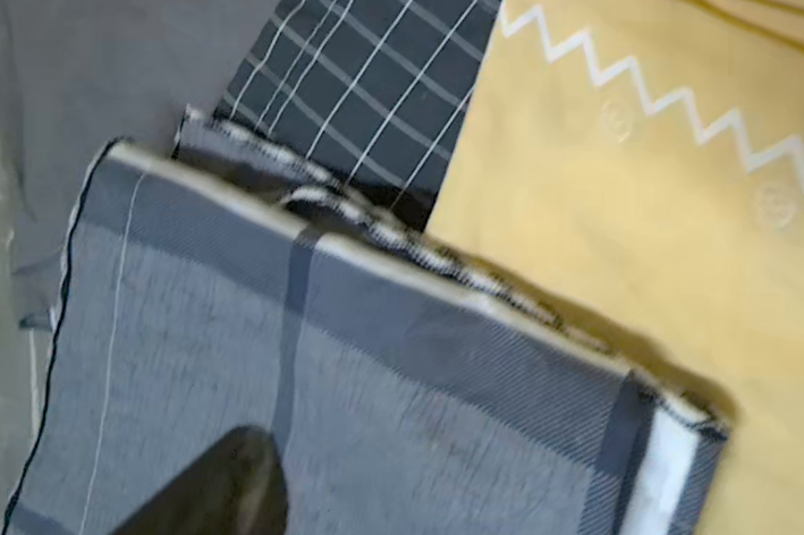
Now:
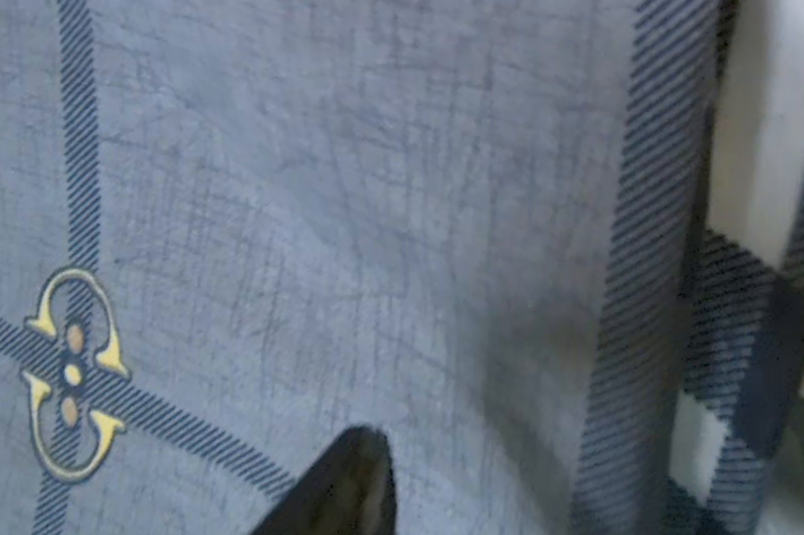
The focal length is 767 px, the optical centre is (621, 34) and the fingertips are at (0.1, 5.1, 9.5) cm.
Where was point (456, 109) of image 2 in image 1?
out of view
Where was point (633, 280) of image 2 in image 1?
out of view
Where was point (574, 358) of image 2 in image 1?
out of view
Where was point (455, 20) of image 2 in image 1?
[500, 511]
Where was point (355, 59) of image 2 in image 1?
[449, 513]
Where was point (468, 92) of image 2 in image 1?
out of view
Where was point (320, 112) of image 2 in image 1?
[423, 532]
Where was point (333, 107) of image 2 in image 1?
[432, 532]
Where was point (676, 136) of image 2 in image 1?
out of view
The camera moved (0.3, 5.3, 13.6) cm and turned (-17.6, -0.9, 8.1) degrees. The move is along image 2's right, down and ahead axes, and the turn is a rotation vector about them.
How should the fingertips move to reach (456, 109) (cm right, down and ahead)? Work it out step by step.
Same point in image 1: out of view, so can't triangulate
Depth ≈ 9.3 cm
Right of the camera = (x - centre x) × depth / focal length = (456 - 621) × 9.3 / 767 = -2.0 cm
Down from the camera = (y - centre y) × depth / focal length = (109 - 34) × 9.3 / 767 = 0.9 cm
Offset = (right, down, depth) - fingertips = (-2.0, 0.9, 9.3) - (0.1, 5.1, 9.5) = (-2.1, -4.2, -0.2) cm
Between the fingers? no
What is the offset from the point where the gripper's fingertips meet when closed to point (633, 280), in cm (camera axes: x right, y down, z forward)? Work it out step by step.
Same point in image 1: out of view, so can't triangulate
Depth ≈ 8.9 cm
Right of the camera ≈ 0.1 cm
Down from the camera ≈ 2.7 cm
Offset = (right, down, depth) - fingertips = (0.1, 2.7, 8.9) - (0.1, 5.1, 9.5) = (0.0, -2.4, -0.6) cm
Between the fingers? no
